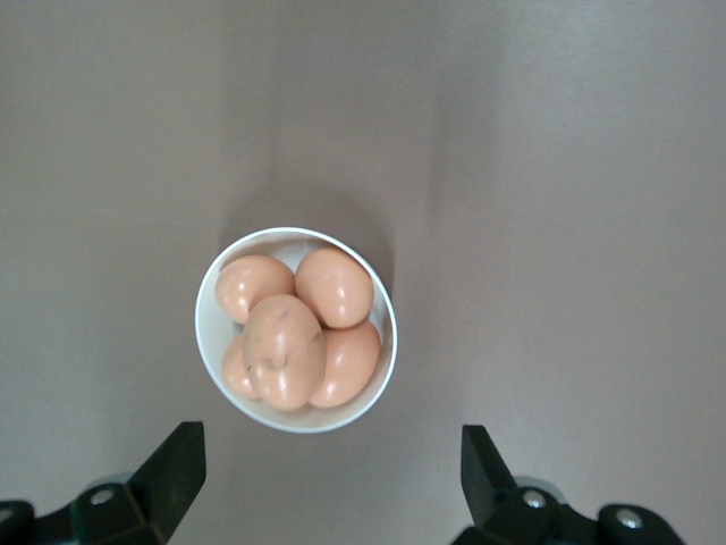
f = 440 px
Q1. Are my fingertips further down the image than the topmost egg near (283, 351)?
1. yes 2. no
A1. 1

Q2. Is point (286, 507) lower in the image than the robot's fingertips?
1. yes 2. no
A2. 1

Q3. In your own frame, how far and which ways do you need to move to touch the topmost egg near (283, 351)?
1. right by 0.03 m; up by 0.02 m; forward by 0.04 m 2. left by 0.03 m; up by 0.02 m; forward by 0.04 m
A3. 2

